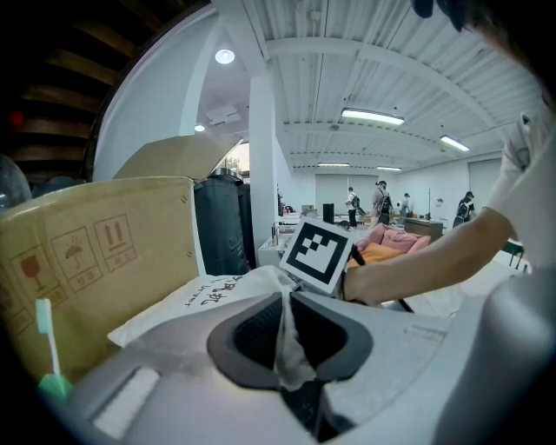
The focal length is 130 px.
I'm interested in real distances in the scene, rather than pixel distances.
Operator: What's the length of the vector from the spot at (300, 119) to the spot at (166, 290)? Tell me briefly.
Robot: Around 3.11 metres, point to point.
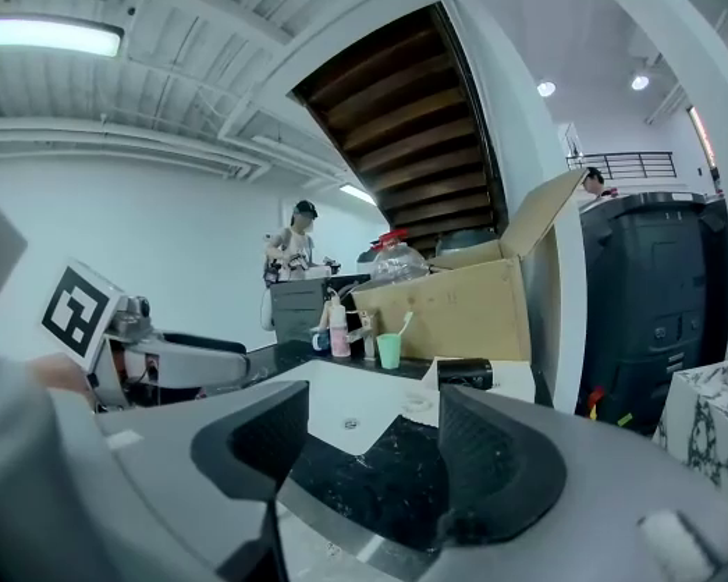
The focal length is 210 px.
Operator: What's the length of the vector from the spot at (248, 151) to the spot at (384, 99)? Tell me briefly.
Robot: Around 1.60 metres, point to point.
